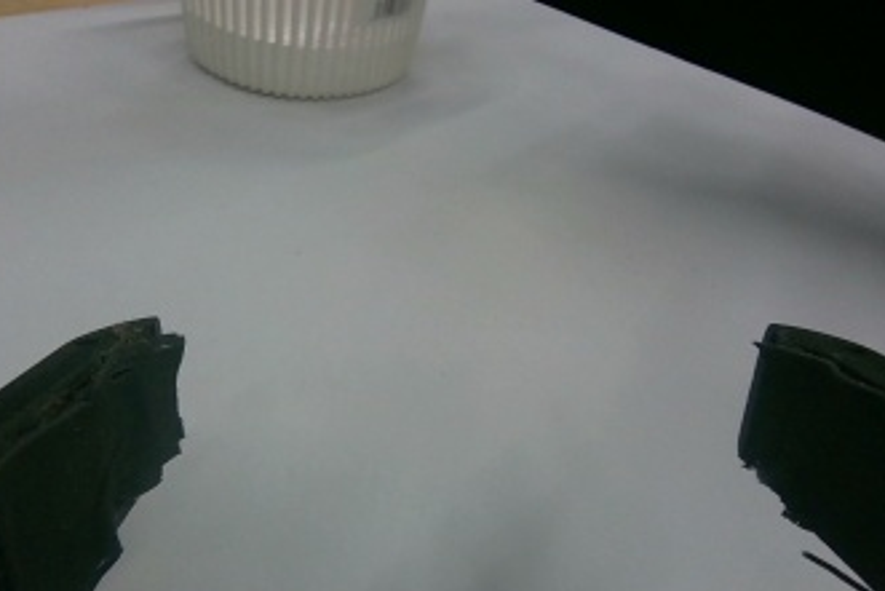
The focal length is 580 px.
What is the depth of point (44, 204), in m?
0.232
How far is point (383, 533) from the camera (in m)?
0.159
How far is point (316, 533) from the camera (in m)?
0.156
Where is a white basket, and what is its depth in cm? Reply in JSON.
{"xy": [290, 46], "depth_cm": 31.2}
